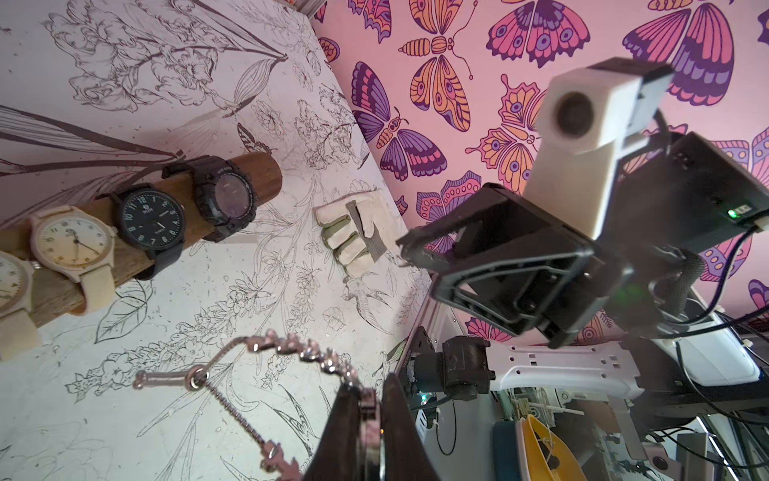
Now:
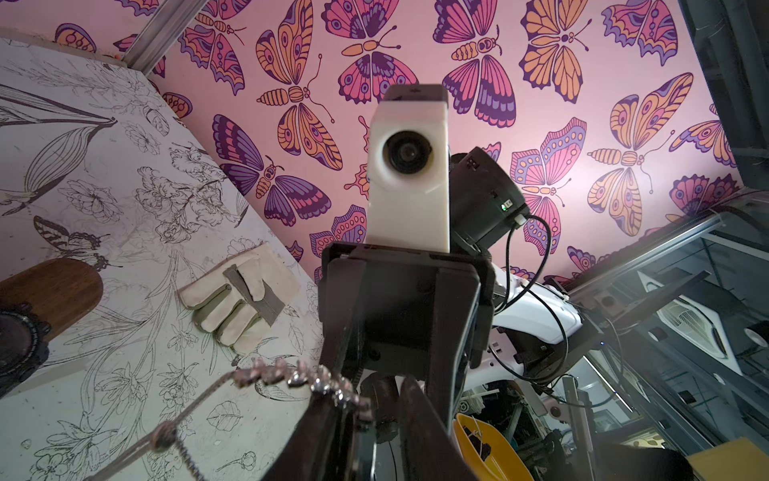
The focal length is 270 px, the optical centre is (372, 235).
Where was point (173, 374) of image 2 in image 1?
[305, 271]
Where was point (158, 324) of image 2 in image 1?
[300, 229]
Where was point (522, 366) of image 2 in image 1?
[642, 390]
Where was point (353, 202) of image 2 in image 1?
[471, 168]
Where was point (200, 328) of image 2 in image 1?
[326, 243]
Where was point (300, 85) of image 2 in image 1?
[446, 35]
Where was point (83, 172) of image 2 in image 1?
[265, 95]
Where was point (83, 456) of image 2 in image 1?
[252, 301]
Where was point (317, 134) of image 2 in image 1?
[451, 90]
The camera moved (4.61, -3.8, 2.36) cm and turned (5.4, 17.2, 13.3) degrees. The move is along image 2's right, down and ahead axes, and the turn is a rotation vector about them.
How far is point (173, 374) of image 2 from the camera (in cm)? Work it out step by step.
In image 1: (305, 271)
Lens distortion: small, but non-square pixels can throw off triangulation
Estimated depth ≈ 32.5 cm
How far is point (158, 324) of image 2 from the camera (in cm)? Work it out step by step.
In image 1: (300, 229)
Lens distortion: small
With the camera's turn undone = (300, 229) rotated by (-5.4, -17.2, -13.3) degrees = (206, 285)
Disparity in x = 206 − 158 = 48 px
Pixels from centre = 206 − 372 = -166 px
Depth = (focal length × move right − pixels from centre × move ahead) ÷ disparity = (270 × 4.61 − (-166) × 2.36) ÷ 48 = (1244.7 − (-391.76)) ÷ 48 = 1636.46 ÷ 48 = 34.1 cm
